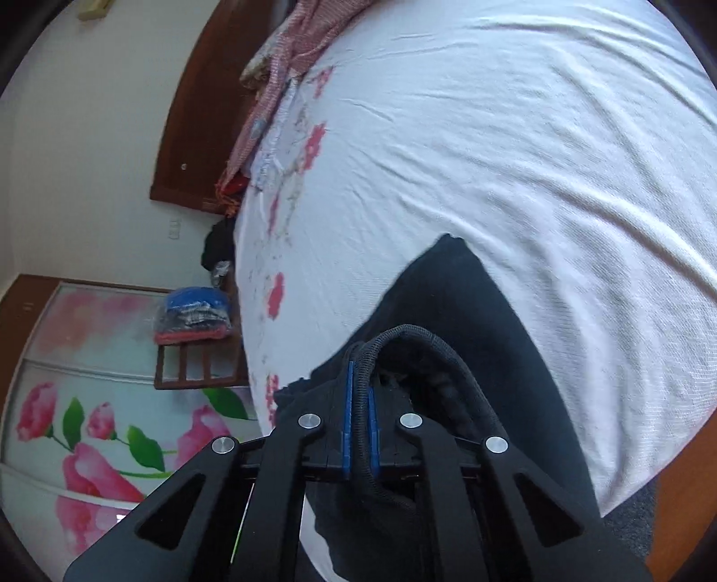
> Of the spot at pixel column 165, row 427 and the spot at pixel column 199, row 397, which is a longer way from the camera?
the spot at pixel column 199, row 397
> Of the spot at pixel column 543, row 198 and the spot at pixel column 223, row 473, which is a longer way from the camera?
the spot at pixel column 543, row 198
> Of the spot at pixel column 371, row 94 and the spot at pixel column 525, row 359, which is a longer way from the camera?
the spot at pixel column 371, row 94
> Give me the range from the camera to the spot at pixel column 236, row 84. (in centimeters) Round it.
128 centimeters
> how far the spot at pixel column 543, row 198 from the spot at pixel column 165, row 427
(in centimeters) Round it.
181 centimeters
